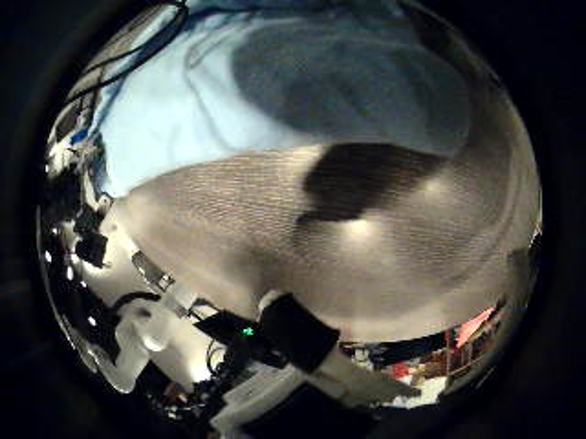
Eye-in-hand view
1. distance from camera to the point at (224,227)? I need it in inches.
3.5
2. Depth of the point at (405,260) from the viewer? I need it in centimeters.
6.1
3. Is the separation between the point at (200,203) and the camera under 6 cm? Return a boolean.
false
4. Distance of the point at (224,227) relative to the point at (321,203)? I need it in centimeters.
6.7
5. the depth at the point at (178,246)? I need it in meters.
0.139
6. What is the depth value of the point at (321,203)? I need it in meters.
0.061
